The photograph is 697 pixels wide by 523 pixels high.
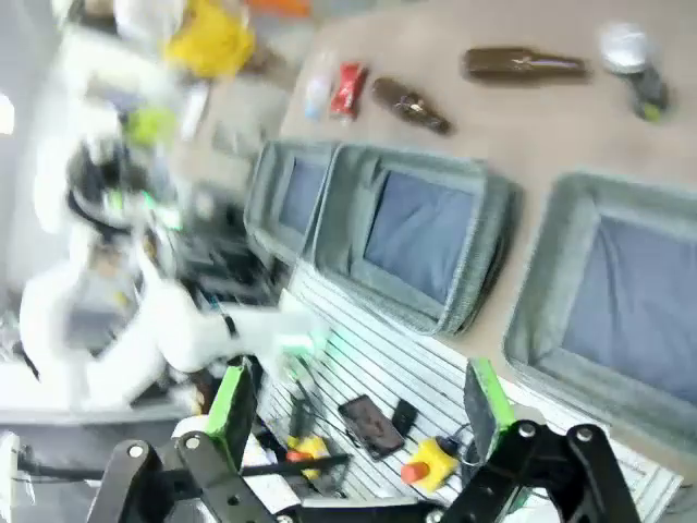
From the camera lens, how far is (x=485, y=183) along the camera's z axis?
1.378 ft

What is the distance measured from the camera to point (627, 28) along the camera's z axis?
0.26 metres

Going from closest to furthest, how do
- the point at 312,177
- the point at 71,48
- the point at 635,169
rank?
1. the point at 635,169
2. the point at 312,177
3. the point at 71,48

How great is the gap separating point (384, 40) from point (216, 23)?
1.90 m

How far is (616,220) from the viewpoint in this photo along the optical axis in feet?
1.20

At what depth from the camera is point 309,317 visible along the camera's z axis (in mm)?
1023

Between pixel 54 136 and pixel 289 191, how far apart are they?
4.71 metres

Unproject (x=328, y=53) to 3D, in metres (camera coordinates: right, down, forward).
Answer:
(-0.054, -0.549, 0.906)

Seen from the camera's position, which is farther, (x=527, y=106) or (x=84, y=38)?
(x=84, y=38)

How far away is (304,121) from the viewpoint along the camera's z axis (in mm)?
938

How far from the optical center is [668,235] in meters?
0.32

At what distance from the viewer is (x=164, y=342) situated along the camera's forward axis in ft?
2.57

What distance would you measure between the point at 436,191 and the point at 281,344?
0.57 metres

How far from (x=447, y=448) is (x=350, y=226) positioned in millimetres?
439

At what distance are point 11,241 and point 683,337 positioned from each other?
534.1 centimetres

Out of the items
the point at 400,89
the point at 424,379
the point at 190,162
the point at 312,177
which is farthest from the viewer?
the point at 190,162

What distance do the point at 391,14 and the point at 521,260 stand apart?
62.2cm

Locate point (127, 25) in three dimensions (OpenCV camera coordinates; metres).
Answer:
(-1.224, -1.344, 1.635)

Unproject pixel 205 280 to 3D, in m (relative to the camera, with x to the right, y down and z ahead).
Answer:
(-0.908, 0.073, 2.375)

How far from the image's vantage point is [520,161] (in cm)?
48.4

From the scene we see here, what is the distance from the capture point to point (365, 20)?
811mm

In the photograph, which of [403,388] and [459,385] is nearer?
[459,385]

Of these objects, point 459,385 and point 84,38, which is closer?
point 459,385
